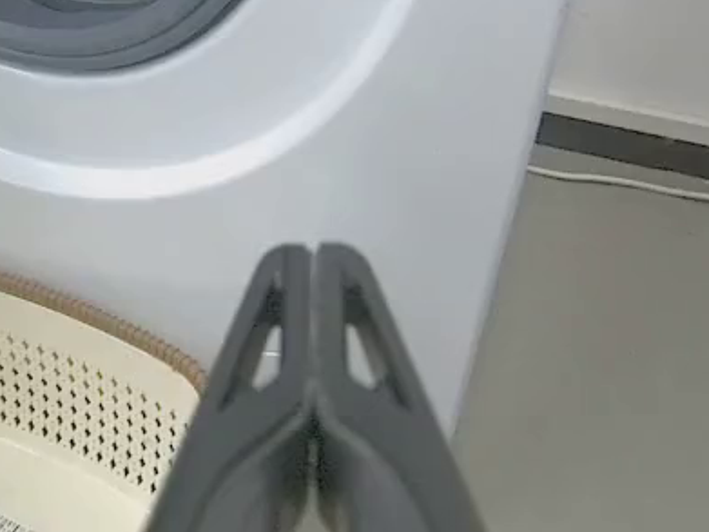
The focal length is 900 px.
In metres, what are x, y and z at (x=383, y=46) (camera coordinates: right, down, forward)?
(0.014, -0.108, 0.434)

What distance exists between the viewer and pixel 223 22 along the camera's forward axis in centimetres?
47.3

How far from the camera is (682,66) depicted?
0.957 metres

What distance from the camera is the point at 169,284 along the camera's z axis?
585mm

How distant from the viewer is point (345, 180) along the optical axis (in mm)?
489

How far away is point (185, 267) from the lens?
0.570 metres

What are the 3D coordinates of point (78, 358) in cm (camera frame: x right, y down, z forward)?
(-19.6, 6.6, 62.2)

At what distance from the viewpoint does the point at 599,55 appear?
0.975 meters

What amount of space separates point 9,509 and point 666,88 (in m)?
0.773

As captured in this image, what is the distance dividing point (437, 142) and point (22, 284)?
32.5 centimetres

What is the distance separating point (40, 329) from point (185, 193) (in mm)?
176

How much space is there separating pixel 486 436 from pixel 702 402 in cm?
20.0

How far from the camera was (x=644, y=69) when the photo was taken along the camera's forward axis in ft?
3.191

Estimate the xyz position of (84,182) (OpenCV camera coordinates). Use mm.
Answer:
(-173, -53, 556)

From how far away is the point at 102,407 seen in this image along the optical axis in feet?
2.096

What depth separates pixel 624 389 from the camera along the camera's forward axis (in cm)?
79.8

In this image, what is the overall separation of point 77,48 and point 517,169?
0.262m
